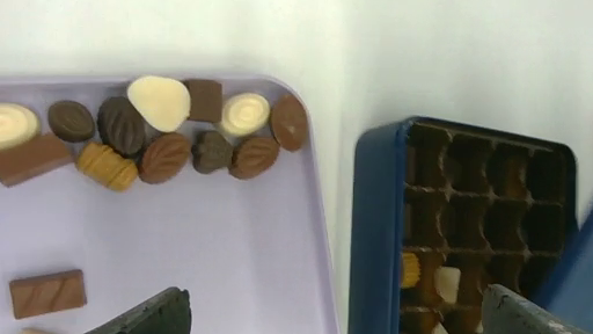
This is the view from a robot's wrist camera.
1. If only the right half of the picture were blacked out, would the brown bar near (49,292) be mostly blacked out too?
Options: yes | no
no
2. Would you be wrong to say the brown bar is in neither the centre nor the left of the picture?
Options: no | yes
yes
